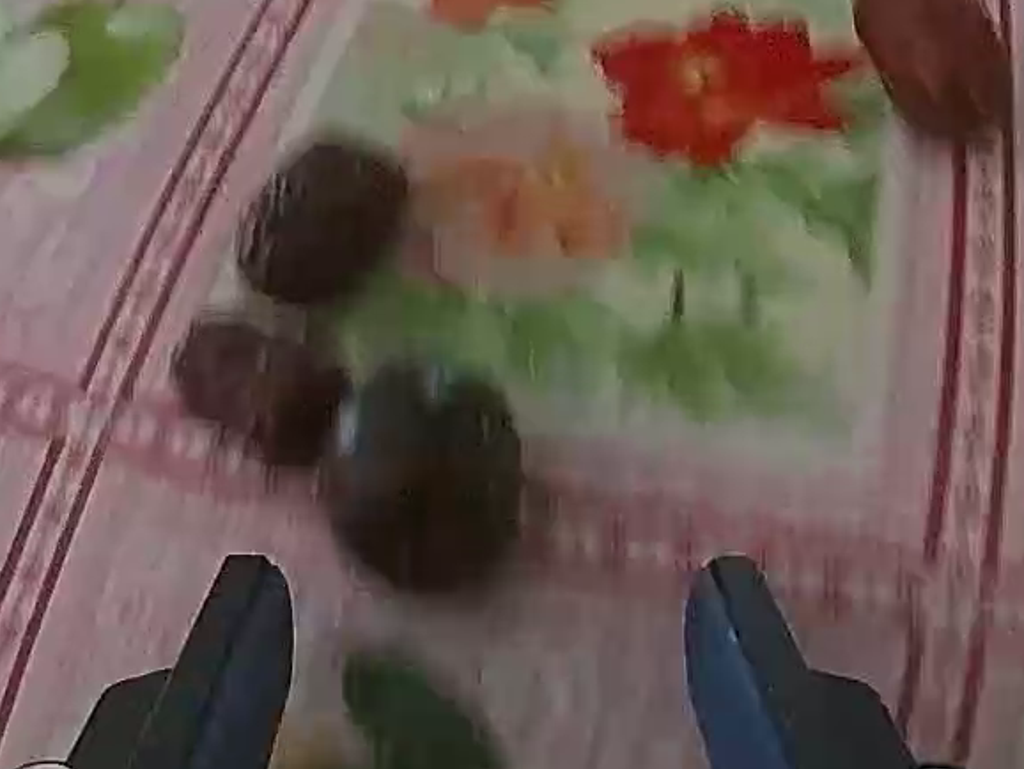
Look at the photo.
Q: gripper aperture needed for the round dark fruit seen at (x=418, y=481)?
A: 2.2 cm.
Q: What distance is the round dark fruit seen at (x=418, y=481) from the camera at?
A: 11.7 cm.
